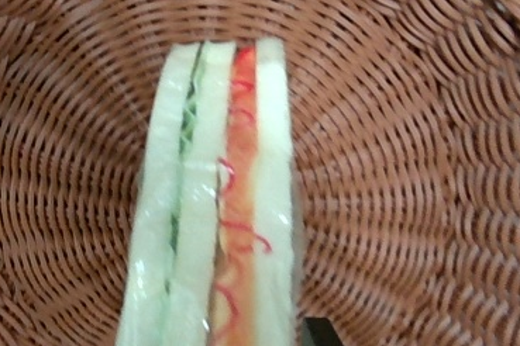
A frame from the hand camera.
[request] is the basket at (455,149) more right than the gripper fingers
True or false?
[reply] True.
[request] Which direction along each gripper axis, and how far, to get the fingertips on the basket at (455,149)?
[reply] Right 5.1 in; up 1.6 in; forward 3.2 in.
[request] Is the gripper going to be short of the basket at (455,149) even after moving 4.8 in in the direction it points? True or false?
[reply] False.
